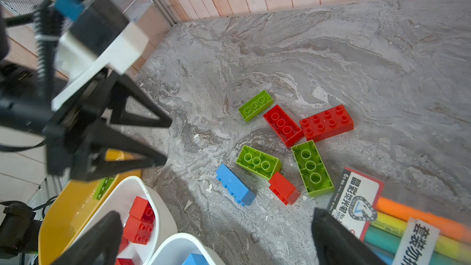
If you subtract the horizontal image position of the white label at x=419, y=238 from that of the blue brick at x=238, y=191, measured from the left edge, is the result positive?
No

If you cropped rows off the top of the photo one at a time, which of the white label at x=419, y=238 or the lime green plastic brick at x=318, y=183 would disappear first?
The lime green plastic brick

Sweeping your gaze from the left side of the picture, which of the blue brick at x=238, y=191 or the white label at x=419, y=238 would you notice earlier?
The blue brick

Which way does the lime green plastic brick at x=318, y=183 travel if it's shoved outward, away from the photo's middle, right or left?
Right

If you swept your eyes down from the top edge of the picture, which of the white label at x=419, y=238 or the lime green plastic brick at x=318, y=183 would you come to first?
The lime green plastic brick

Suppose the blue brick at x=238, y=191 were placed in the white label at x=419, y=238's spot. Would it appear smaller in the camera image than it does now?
No

